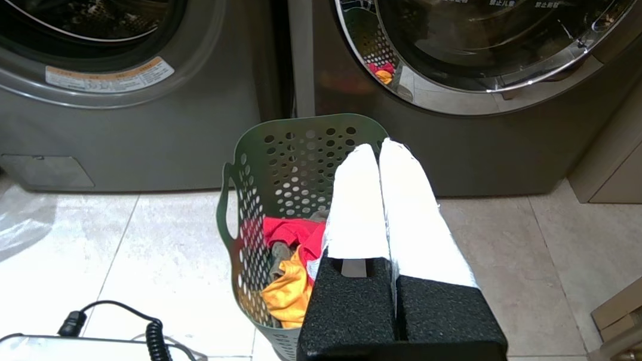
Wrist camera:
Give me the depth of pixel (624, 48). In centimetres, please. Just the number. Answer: 61.4
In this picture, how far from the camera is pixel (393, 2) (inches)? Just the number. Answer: 23.4
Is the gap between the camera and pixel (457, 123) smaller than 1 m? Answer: yes
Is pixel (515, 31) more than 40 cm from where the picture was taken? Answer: yes
